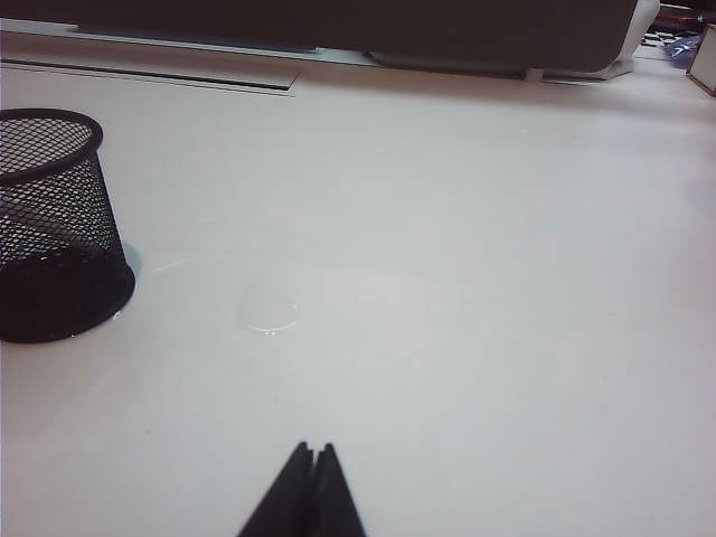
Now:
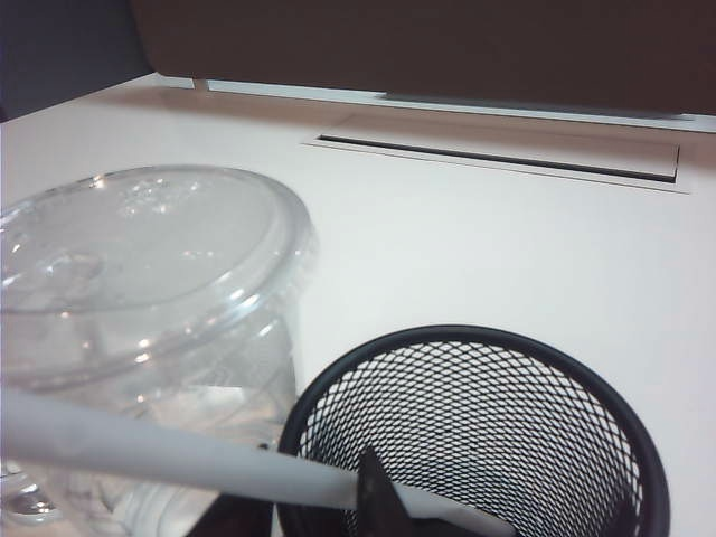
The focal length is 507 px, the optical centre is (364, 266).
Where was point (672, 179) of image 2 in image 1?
[287, 88]
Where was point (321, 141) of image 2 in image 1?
[6, 64]
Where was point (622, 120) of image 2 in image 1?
[272, 52]
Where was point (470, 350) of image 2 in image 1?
[31, 123]
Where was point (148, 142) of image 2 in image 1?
out of view
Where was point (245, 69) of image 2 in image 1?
out of view
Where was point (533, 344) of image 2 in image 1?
[63, 114]
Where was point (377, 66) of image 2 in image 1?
out of view
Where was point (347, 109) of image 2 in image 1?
[37, 38]
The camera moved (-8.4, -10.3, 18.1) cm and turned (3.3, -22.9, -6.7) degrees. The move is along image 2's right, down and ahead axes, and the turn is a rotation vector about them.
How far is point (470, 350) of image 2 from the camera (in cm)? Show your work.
Same point in image 1: (31, 123)
Lens distortion: small
Without the rotation = (31, 123) rotated by (-3.3, 22.9, 6.7) degrees = (287, 151)
Disparity in y = 151 - 350 = -199 px
Pixels from centre = 151 - 266 = -115 px
Depth = (focal length * move down - pixels from centre * move ahead) / disparity = (507 * (-10.3) - (-115) * 18.1) / (-199) = (-5222.1 - (-2081.5)) / (-199) = -3140.6 / (-199) = 15.8 cm
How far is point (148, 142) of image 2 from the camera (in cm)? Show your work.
Same point in image 1: out of view, so can't triangulate
Estimated depth: about 63.1 cm
